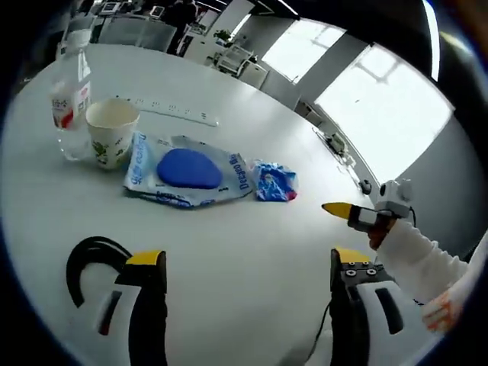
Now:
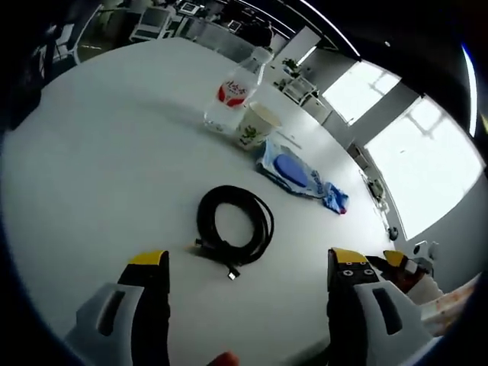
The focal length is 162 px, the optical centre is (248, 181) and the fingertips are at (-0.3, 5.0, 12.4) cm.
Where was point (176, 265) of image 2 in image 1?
out of view
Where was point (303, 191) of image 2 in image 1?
[210, 197]
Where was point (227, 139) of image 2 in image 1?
[89, 164]
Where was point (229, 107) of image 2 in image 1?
[65, 128]
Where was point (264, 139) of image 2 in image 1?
[123, 147]
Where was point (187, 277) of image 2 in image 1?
out of view
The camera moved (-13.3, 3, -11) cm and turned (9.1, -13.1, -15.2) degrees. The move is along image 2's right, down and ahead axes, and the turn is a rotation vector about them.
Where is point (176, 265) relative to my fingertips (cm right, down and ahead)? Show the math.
Match in image 1: out of view, so can't triangulate
Depth by eye ≈ 14.0 cm
Right of the camera ≈ -7.6 cm
Down from the camera ≈ 8.8 cm
Offset = (right, down, depth) − fingertips = (-7.6, 8.8, 14.0) − (-0.3, 5.0, 12.4) = (-7.3, 3.8, 1.6) cm
Between the fingers? no
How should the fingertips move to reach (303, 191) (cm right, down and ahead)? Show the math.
Match in image 1: (210, 197)
Lens distortion: small
Corrected for the turn = (210, 197) rotated by (-9.1, 13.1, 15.2) degrees = (241, 217)
Disparity in x = 241 − 303 = -62 px
Pixels from centre = 241 − 248 = -7 px
Depth = (focal length × move right − pixels from centre × move ahead) ÷ disparity = (162 × (-13.3) − (-7) × (-11)) ÷ (-62) = (-2154.6 − 77) ÷ (-62) = -2231.6 ÷ (-62) = 36.0 cm
Right of the camera ≈ 12.6 cm
Down from the camera ≈ 2.2 cm
Offset = (right, down, depth) − fingertips = (12.6, 2.2, 36.0) − (-0.3, 5.0, 12.4) = (12.9, -2.8, 23.6) cm
Between the fingers? no
